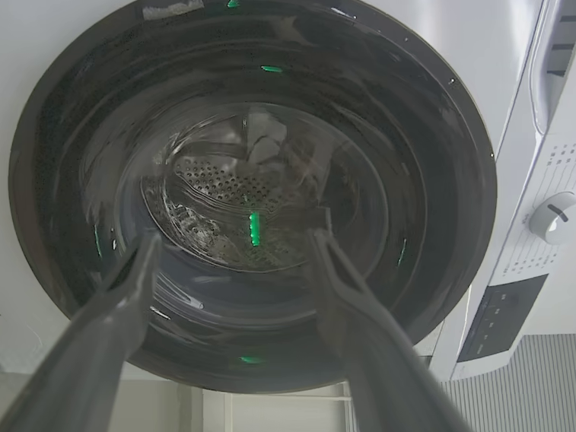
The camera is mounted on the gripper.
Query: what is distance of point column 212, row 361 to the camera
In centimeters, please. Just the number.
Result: 48.5
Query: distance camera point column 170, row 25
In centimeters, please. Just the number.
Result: 27.7
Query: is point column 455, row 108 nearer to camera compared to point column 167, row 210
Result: yes
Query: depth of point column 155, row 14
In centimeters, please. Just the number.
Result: 28.1
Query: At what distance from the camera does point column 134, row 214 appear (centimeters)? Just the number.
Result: 41.7
